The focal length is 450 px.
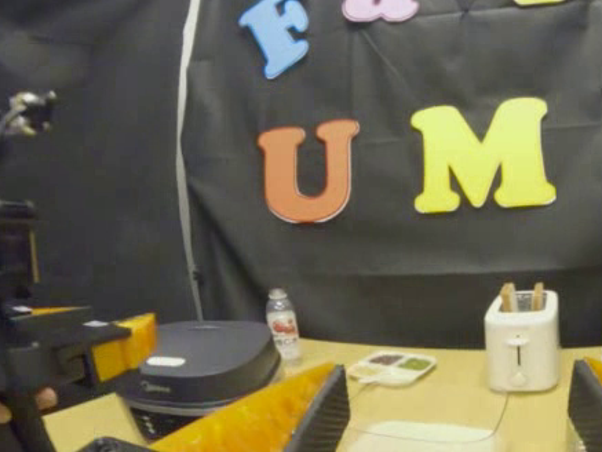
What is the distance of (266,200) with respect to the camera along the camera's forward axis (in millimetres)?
1343

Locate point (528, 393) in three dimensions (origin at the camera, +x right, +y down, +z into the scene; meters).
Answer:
(0.379, 0.354, 0.666)

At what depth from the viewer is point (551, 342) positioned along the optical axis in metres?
0.654

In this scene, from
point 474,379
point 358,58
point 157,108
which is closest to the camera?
point 474,379

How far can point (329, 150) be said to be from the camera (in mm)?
1224

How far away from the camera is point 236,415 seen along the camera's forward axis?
0.123 metres

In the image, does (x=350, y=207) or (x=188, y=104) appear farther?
(x=188, y=104)

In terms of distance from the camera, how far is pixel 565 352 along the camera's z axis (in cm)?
81.4

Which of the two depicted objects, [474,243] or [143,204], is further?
[143,204]

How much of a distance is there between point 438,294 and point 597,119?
0.647 meters

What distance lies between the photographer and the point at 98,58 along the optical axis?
129.0cm

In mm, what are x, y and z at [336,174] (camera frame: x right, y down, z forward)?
(97, -161, 1215)

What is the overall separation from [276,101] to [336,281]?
2.125 ft

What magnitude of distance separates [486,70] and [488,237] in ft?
1.648

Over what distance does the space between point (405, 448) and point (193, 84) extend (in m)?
1.396

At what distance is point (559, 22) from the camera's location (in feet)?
2.953

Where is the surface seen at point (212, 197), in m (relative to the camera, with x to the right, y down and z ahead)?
(-0.285, -0.095, 1.394)

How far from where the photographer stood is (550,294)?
765 mm

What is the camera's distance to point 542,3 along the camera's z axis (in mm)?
925

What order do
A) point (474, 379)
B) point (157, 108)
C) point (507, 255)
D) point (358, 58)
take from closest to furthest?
1. point (474, 379)
2. point (507, 255)
3. point (358, 58)
4. point (157, 108)

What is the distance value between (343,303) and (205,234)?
53.4cm

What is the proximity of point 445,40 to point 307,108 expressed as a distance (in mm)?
458

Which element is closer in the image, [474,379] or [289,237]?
[474,379]
